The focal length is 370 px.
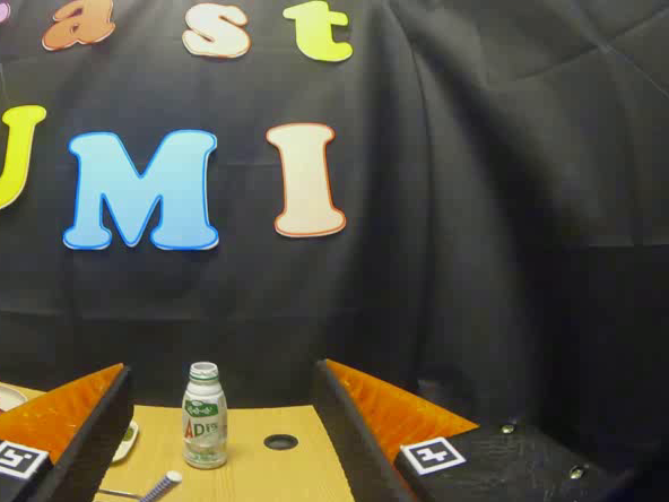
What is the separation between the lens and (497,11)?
2.063 feet

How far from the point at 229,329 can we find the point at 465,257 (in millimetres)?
530

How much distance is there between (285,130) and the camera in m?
0.796

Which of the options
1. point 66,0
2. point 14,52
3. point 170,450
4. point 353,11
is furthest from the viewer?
point 353,11

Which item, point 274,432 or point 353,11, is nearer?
point 274,432

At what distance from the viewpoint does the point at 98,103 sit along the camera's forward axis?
644 millimetres

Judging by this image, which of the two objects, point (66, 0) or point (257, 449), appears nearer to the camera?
point (257, 449)

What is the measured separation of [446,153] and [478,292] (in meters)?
0.364

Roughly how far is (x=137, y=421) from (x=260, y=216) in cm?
53.4

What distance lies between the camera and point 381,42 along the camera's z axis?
0.905 metres

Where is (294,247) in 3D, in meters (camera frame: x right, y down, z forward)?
(-0.086, -0.010, 0.798)

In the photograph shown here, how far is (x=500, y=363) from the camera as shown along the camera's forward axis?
26.38 inches

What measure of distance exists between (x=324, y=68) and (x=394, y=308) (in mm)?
700

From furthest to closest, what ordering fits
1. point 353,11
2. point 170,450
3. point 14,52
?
1. point 353,11
2. point 14,52
3. point 170,450

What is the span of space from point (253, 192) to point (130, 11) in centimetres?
66.9

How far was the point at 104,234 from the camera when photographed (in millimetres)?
657

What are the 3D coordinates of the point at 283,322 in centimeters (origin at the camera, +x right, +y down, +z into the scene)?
(-10.5, 17.8, 78.1)

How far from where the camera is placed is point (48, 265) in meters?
0.606

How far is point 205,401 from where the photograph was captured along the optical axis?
0.404 meters

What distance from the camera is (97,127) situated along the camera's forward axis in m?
0.645

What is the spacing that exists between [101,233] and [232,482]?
60.2 cm

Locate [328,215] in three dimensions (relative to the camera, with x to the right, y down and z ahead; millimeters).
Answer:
(-13, -90, 826)

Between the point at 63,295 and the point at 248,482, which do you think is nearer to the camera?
the point at 248,482
